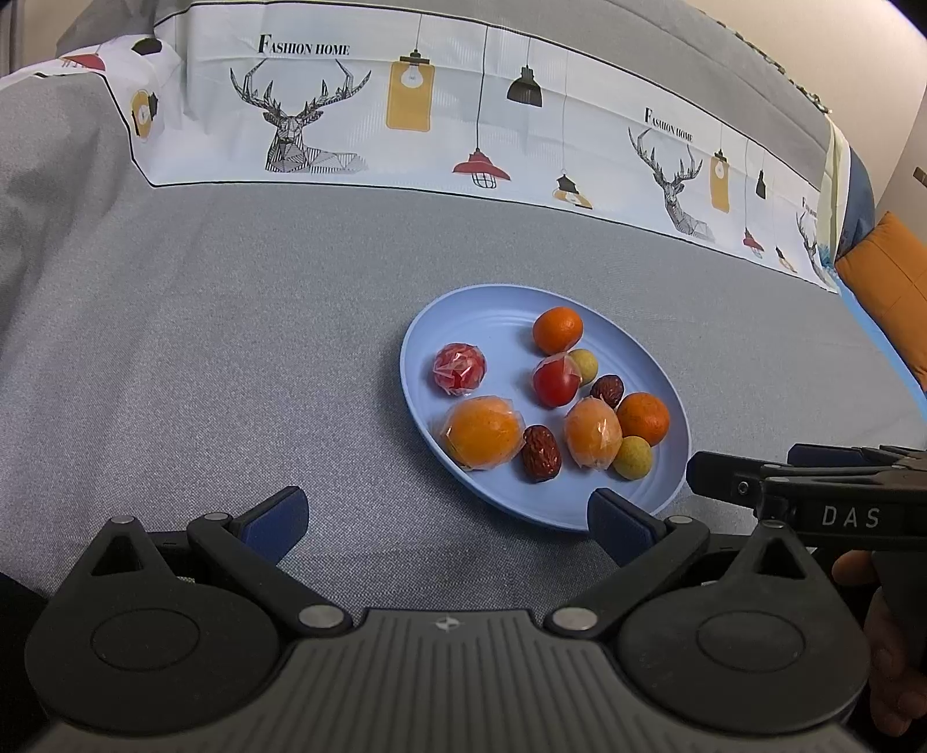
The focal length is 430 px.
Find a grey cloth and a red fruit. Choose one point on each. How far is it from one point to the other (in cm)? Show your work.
Grey cloth: pixel (201, 346), depth ≈ 24.8 cm
Red fruit: pixel (558, 377), depth ≈ 27.0 cm
Gap across the image ≈ 23.3 cm
Depth gap = 27.0 − 24.8 = 2.2 cm
Distance = √(gap across the image² + depth gap²) = √(23.3² + 2.2²) = 23.4 cm
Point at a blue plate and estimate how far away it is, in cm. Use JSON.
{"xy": [491, 317], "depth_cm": 32.1}
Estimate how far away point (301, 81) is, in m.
0.45
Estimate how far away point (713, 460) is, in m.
0.21
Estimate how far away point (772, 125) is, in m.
0.65
